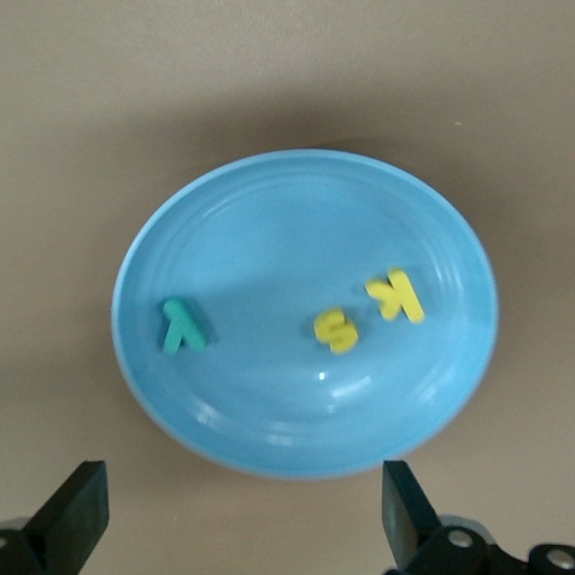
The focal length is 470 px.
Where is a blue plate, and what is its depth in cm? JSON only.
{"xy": [283, 229], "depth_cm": 23.6}
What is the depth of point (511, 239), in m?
0.245
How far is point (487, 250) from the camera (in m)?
0.248
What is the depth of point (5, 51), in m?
0.204
